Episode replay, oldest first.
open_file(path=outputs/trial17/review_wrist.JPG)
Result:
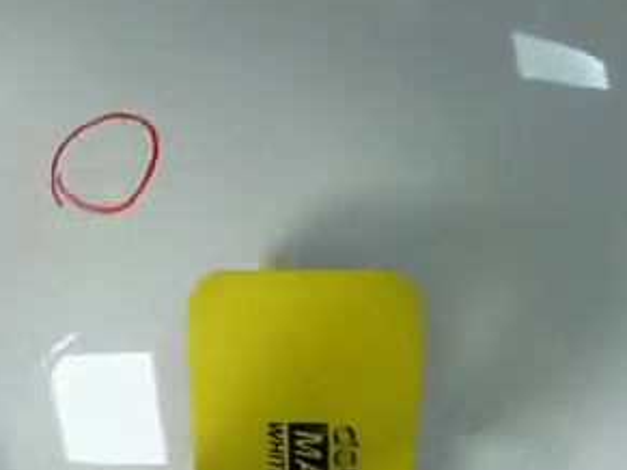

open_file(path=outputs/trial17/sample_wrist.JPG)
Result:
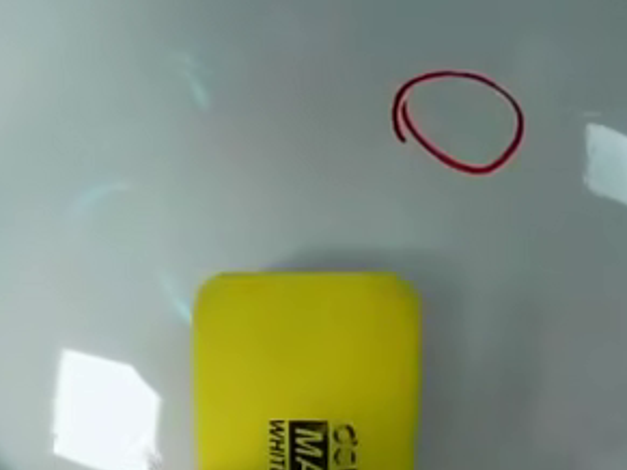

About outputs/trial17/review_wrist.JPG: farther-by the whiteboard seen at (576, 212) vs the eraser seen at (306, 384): 5.7 cm
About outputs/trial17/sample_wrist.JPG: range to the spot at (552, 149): 12.8 cm
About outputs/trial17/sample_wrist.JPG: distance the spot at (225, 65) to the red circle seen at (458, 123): 7.4 cm
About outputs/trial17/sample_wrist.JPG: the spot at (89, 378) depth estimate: 11.9 cm
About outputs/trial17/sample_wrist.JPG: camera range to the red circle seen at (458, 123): 13.0 cm
